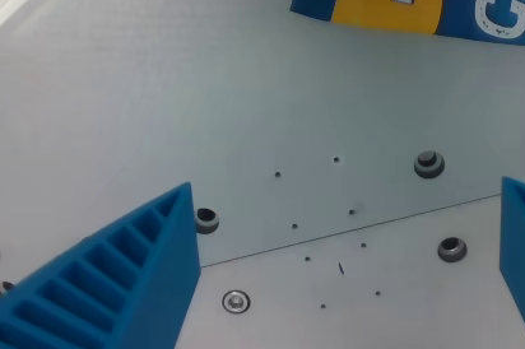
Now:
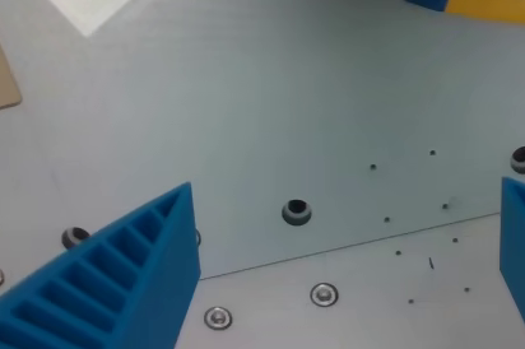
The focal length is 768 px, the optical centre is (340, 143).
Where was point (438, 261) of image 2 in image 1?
[349, 266]
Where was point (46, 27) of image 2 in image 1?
out of view
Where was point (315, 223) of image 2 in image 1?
[223, 231]
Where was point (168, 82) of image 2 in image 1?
[67, 93]
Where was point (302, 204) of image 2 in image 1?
[210, 213]
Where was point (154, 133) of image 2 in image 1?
[56, 145]
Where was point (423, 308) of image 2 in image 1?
[337, 313]
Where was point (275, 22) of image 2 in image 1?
[172, 32]
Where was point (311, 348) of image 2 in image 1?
out of view
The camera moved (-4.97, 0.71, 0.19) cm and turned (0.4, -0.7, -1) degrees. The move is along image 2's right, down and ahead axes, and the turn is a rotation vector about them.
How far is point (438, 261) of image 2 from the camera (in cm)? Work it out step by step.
Match in image 1: (349, 266)
Lens distortion: small
Corrected for the turn = (349, 266) rotated by (-0.4, 0.7, 1) degrees = (356, 272)
Disparity in x = 356 - 438 = -82 px
Pixels from centre = 356 - 340 = 16 px
Depth = (focal length × move right - pixels from centre × move ahead) / disparity = (768 × (-4.97) - 16 × 0.19) / (-82) = (-3816.96 - 3.04) / (-82) = -3820 / (-82) = 46.6 cm
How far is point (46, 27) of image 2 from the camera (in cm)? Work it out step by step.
Match in image 1: out of view, so can't triangulate
Depth ≈ 41.8 cm
